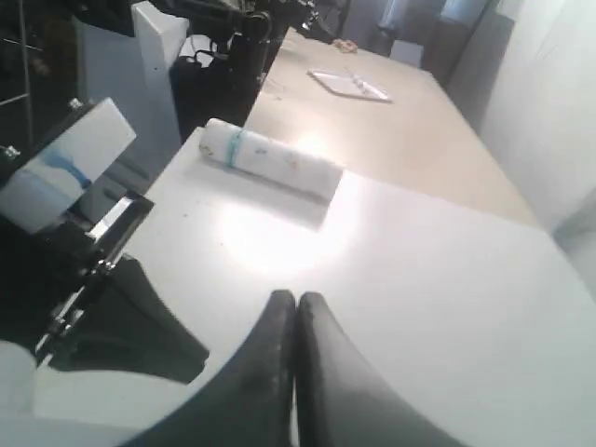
Prompt: Quick one: depth of the wooden table at [391, 121]? A rough figure will do.
Response: The wooden table at [391, 121] sits about 1337 millimetres away.

Prompt: Depth to the white rolled cloth at [272, 158], please. A rough figure will do.
Response: About 762 millimetres from the camera.

Prompt: i need the depth for pixel [267, 113]
A rough figure will do.
Response: Around 1074 millimetres.

Prompt: At what distance from the camera does pixel [312, 169] appear? A rough figure will do.
Response: It's roughly 762 millimetres from the lens.

